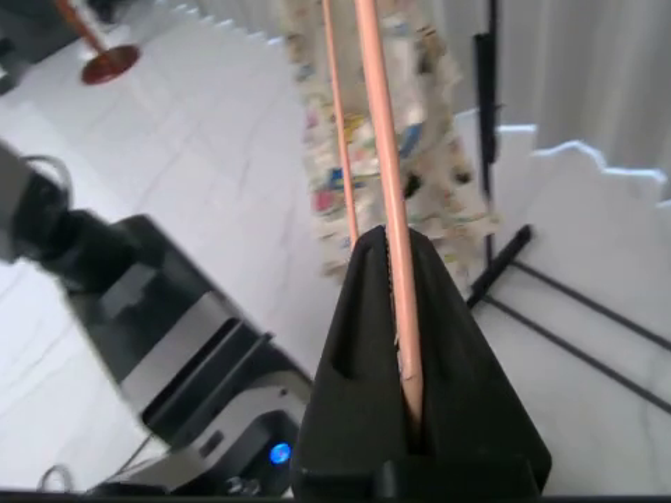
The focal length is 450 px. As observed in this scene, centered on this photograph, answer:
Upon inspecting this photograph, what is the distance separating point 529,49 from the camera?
1374 mm

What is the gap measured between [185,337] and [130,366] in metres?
0.068

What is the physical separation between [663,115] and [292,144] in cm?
131.0

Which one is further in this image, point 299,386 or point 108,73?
point 108,73

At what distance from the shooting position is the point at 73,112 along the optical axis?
2.672 metres

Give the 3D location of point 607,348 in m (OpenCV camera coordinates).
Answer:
(0.689, 0.247, 1.129)

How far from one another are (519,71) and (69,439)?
5.975ft

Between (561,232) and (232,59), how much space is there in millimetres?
1961

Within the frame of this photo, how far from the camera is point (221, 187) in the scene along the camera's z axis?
1.932m

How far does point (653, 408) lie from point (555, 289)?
37.0 cm

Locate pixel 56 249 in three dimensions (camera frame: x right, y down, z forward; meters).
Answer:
(-0.305, -0.002, 0.505)

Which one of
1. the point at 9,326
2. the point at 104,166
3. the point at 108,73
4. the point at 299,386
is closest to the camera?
the point at 299,386

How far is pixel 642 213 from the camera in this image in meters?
1.311

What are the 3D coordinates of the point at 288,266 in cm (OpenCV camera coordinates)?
(-16.5, 5.2, 160.3)

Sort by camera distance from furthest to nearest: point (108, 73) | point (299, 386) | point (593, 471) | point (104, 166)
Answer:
point (108, 73)
point (104, 166)
point (593, 471)
point (299, 386)

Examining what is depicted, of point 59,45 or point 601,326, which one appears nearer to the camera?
point 601,326

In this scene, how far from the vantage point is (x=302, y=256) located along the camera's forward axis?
63.51 inches

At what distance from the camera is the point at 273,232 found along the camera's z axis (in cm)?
171.4

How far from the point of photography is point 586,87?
133.3cm

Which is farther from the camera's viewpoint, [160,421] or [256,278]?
[256,278]

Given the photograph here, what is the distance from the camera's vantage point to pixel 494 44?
0.760 m

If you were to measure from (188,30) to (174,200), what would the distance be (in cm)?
150.2

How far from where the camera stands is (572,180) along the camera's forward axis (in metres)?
1.444
